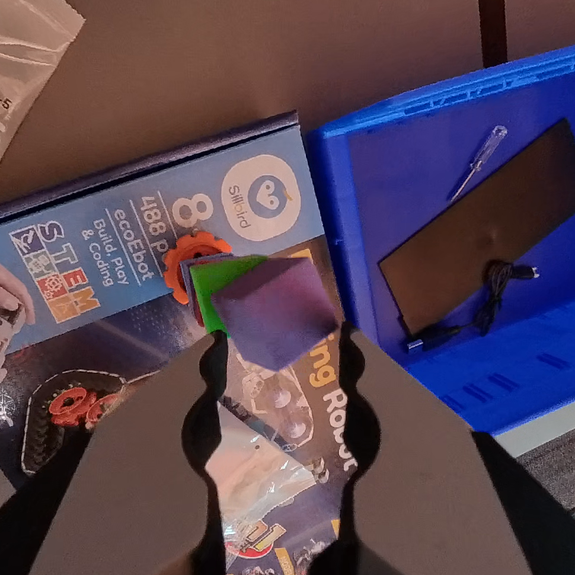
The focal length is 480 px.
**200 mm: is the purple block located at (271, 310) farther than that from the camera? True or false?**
false

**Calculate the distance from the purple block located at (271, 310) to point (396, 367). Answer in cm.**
About 4.3 cm, straight-line.

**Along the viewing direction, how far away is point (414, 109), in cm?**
Approximately 29.7 cm.

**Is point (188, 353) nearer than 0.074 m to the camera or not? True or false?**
false

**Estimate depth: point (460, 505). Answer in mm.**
About 72 mm from the camera.

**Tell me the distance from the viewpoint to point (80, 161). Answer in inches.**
Close to 11.7 in.

